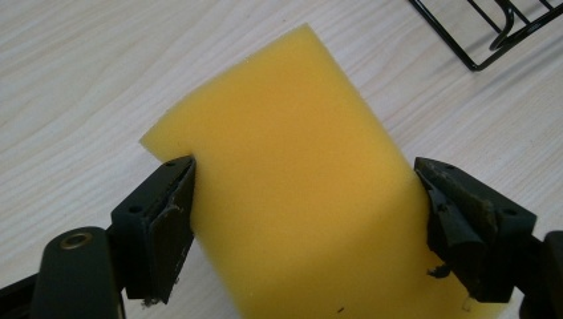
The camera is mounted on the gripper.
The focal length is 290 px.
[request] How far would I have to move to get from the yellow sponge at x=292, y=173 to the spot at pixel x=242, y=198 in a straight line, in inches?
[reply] approx. 0.7 in
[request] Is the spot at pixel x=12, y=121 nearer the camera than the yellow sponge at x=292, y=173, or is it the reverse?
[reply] the yellow sponge at x=292, y=173
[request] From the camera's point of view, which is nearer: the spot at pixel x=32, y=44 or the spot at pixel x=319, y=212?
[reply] the spot at pixel x=319, y=212
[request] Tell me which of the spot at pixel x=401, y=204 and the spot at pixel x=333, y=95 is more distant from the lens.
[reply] the spot at pixel x=333, y=95
